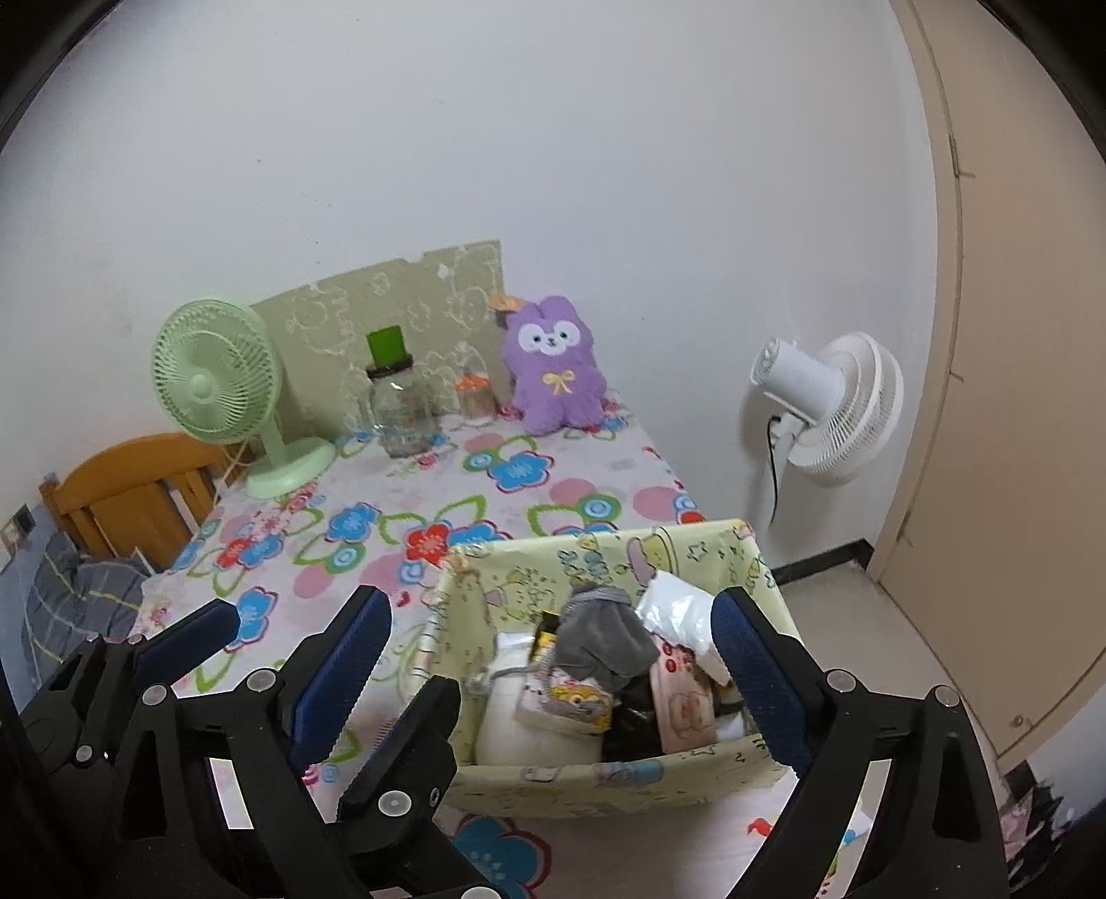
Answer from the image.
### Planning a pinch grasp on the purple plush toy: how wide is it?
12.5 cm

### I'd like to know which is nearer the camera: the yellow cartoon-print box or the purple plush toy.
the yellow cartoon-print box

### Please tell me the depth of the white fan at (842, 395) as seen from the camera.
58.8 cm

